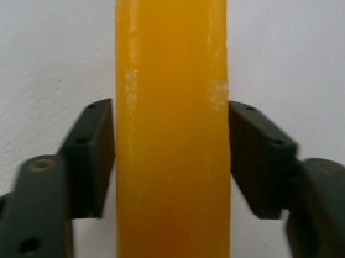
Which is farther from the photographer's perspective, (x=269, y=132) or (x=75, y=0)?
(x=75, y=0)

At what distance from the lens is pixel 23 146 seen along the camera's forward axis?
130mm

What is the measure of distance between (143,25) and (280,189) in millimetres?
61

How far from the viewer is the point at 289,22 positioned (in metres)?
0.14

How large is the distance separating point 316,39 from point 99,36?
0.361ft

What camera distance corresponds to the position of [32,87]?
13.1 centimetres

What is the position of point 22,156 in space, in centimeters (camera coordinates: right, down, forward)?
(-7.6, 1.4, 13.0)

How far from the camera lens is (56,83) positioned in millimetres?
132

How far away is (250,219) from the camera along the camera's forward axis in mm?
134

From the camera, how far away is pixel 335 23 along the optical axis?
0.464 ft

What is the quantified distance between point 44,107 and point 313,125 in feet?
0.44

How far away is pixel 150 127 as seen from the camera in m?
0.08

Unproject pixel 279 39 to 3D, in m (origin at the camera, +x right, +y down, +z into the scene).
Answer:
(0.053, -0.045, 0.139)

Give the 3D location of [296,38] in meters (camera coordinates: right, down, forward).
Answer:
(0.062, -0.046, 0.140)

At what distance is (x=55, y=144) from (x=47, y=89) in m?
0.03

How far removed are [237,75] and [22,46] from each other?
0.11m

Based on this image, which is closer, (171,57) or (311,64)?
(171,57)

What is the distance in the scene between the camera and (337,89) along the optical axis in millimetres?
140

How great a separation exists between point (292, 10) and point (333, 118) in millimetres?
58

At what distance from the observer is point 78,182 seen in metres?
0.08

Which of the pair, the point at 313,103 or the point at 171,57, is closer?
the point at 171,57
